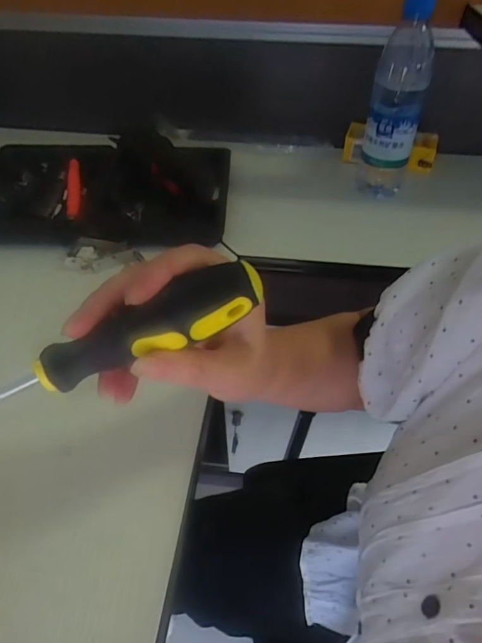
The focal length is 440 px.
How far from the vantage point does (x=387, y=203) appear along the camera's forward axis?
61.5 centimetres

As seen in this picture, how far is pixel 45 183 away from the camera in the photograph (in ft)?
1.937

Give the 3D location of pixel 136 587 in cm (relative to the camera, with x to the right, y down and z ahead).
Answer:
(-7.0, 17.9, 29.7)

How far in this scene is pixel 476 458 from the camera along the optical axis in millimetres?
235

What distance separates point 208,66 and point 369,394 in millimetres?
507

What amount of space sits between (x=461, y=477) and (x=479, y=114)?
1.933 feet

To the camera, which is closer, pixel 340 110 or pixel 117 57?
pixel 117 57

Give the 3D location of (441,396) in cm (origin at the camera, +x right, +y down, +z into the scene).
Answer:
(13.2, 4.9, 28.9)

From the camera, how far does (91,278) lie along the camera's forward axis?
50.4 centimetres

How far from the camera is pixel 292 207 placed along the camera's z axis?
0.624 metres

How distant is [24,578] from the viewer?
0.299m

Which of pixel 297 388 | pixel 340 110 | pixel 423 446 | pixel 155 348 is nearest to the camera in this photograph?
pixel 155 348

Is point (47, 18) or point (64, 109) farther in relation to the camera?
point (64, 109)

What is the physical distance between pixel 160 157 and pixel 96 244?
0.141 m

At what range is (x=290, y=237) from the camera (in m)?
0.643

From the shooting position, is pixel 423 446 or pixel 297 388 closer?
pixel 423 446

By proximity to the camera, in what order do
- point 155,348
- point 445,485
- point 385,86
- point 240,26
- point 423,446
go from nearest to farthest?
1. point 155,348
2. point 445,485
3. point 423,446
4. point 385,86
5. point 240,26

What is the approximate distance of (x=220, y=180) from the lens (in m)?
0.591

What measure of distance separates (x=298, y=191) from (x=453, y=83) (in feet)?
0.841

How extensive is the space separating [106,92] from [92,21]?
9.2 cm

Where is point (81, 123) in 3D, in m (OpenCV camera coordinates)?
(-0.264, -0.326, 0.744)

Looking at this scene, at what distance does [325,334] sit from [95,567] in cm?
24.9

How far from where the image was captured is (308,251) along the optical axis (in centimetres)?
65.3
